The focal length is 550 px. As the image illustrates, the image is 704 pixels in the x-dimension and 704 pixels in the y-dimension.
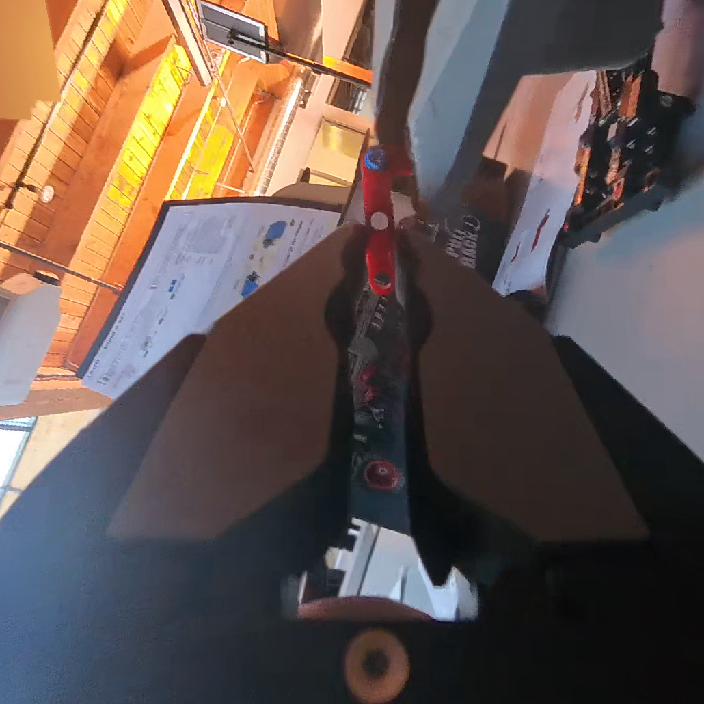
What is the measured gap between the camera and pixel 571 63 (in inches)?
4.70

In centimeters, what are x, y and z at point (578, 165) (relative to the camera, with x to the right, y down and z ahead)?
(11.1, -9.2, 25.2)

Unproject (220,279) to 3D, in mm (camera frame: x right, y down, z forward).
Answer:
(-158, -95, 681)

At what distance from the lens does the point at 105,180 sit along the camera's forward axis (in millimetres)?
4568

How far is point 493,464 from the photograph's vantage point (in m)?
0.074

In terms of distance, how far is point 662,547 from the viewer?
65 mm

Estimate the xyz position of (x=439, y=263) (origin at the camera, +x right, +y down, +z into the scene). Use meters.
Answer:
(0.019, -0.019, 0.112)

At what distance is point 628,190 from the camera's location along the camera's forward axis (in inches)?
7.71

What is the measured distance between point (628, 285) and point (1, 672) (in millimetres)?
219

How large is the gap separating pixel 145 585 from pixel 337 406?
3.3 centimetres

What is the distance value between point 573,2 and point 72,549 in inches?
5.39

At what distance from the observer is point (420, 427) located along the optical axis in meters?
0.080

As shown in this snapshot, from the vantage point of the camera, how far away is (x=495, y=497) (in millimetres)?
71

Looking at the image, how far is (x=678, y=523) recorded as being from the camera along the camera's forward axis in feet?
0.220

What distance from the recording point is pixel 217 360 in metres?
0.092
